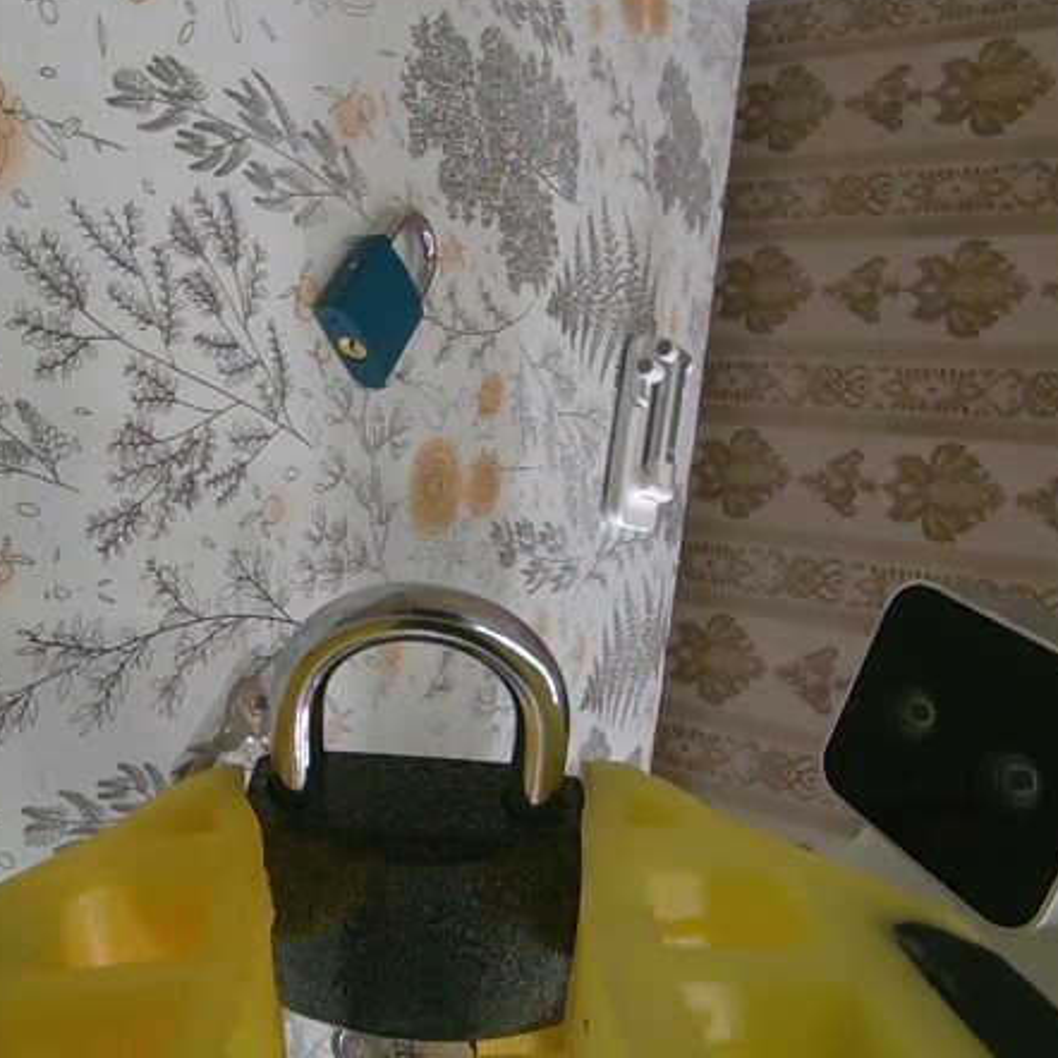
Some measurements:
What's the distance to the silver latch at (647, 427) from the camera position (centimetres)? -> 54.0 cm.
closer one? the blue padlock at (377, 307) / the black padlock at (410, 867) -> The black padlock.
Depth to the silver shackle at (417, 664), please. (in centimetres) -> 37.6 cm.
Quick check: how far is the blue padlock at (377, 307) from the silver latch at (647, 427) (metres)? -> 0.277 m.
